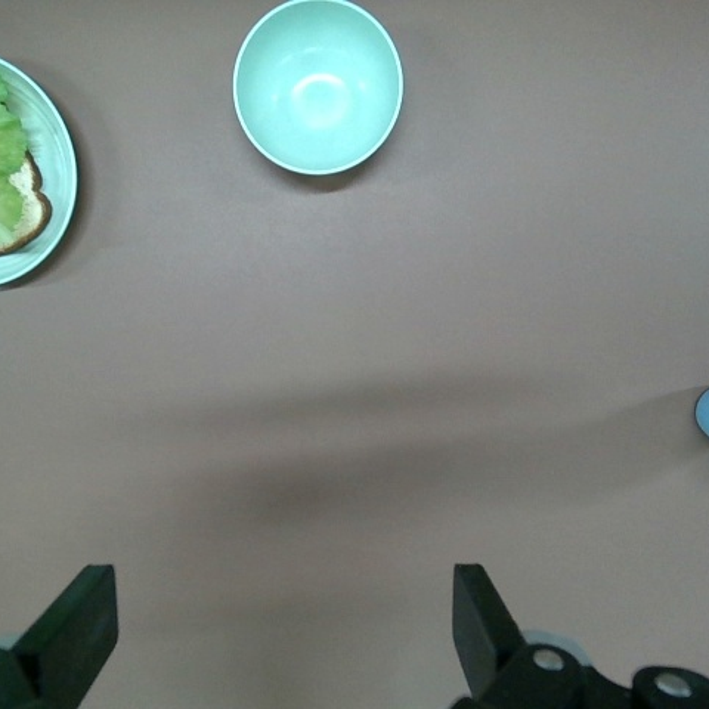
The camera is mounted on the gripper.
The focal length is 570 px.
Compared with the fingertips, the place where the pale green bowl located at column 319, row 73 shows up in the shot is higher.
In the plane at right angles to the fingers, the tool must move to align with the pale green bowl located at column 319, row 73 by 0 inches right and 11 inches up.
